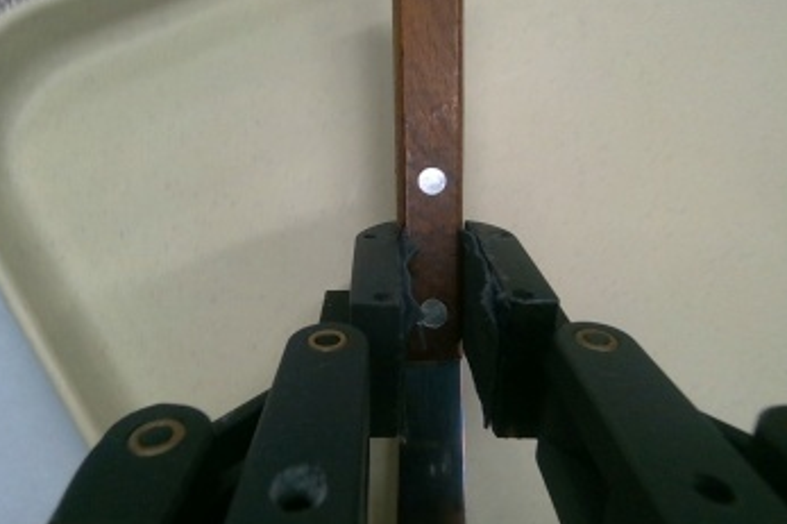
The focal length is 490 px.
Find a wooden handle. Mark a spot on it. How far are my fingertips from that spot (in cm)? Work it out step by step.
Where the fingertips would meet: pixel (422, 291), depth ≈ 11.4 cm
Wooden handle: pixel (436, 87), depth ≈ 9.1 cm
Forward = object depth - fingertip depth = 9.1 - 11.4 = -2.3 cm
Right of the fingertips ≈ 0.1 cm
Down from the fingertips ≈ -3.9 cm
Distance = √(forward² + right² + down²) = √((-2.3)² + 0.1² + (-3.9)²) = 4.5 cm
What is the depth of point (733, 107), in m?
0.153
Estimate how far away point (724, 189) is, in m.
0.146
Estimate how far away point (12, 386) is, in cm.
10.2
